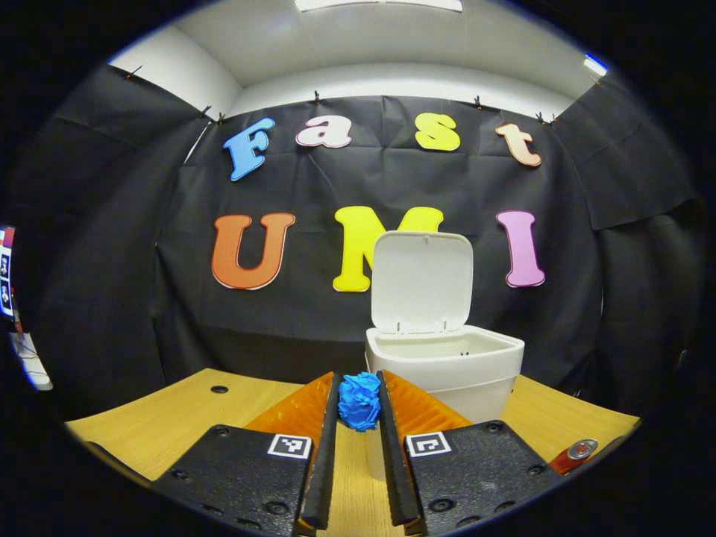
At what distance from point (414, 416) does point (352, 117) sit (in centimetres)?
104.5

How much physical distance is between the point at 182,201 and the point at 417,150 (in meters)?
0.901

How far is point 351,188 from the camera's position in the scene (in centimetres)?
73.3

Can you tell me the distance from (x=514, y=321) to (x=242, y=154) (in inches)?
47.94

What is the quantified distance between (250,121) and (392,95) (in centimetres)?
64.3

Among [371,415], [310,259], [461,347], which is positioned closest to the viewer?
[371,415]

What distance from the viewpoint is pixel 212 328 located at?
626 mm

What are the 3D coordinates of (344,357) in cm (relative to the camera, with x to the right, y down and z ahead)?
(-3.7, 28.2, 62.1)

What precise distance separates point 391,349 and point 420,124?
90.7 cm

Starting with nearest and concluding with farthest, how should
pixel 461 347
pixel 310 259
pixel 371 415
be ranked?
pixel 371 415 < pixel 461 347 < pixel 310 259

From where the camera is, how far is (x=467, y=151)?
0.739 metres

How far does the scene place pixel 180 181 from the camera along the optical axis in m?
0.697

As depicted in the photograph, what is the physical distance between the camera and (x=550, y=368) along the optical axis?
0.563 metres

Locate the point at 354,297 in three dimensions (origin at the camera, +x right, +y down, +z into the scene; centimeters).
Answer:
(-0.9, 9.0, 65.0)

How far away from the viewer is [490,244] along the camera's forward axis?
67.0 cm

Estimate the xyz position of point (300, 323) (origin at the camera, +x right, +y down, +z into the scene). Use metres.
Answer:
(-0.161, 0.173, 0.632)

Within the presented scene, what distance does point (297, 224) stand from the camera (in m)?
0.712

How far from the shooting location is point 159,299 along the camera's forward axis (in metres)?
0.602

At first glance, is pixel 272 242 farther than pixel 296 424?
Yes

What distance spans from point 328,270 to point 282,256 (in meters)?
0.150

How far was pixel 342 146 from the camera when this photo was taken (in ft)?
2.501

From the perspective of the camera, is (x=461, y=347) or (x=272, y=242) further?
(x=272, y=242)

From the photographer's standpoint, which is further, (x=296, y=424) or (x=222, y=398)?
(x=222, y=398)
